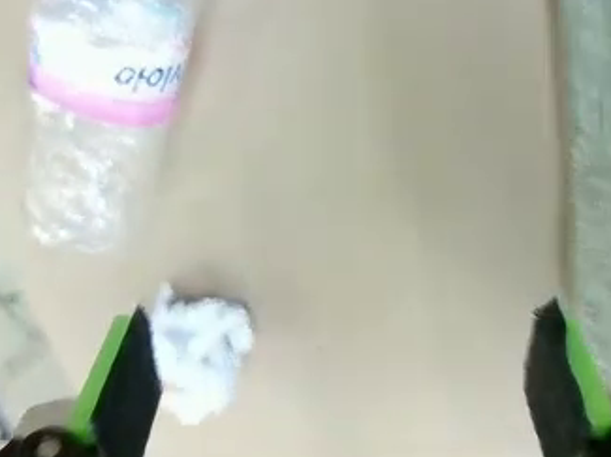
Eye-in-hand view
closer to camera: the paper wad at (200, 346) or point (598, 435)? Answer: point (598, 435)
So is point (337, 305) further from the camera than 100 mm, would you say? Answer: yep
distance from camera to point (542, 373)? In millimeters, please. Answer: 134 mm
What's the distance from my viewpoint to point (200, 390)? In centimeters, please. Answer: 30.8 cm
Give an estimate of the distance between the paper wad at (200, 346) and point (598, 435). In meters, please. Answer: 0.230 m
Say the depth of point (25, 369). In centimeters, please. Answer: 178.6 cm
